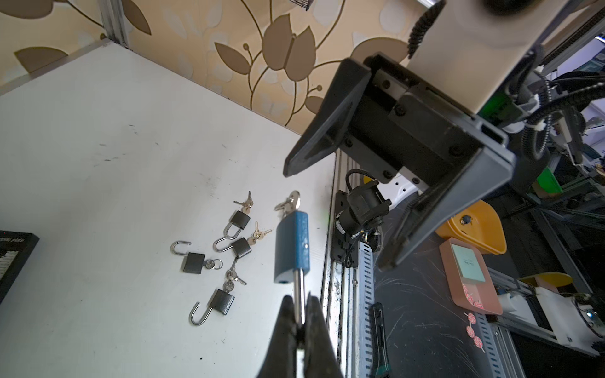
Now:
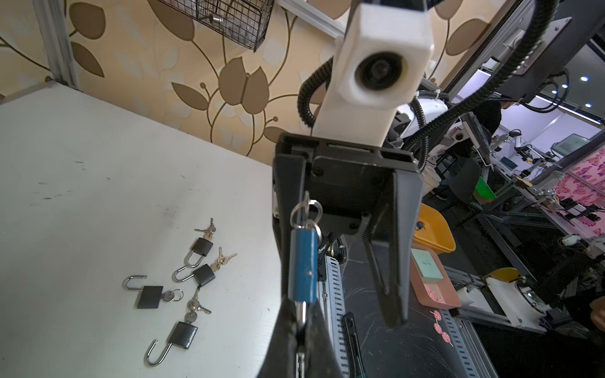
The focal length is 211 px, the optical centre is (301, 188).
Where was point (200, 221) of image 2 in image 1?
[238, 194]
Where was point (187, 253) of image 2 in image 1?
[227, 225]
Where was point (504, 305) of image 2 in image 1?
[553, 319]
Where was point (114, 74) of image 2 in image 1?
[160, 32]
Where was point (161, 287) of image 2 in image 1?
[203, 255]
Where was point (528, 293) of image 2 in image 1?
[588, 312]
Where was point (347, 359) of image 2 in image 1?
[371, 347]
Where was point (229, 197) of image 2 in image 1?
[267, 171]
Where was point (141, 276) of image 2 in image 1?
[186, 242]
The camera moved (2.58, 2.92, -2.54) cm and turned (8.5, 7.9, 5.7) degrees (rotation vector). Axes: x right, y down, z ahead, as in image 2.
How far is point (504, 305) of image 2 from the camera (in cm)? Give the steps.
Same point in image 1: (553, 319)
Lens distortion: small, but non-square pixels can throw off triangulation
Depth ≈ 71.1 cm
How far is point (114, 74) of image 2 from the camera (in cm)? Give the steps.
Same point in image 1: (160, 32)
Lens distortion: small, but non-square pixels can throw off triangulation
Depth ≈ 61.7 cm
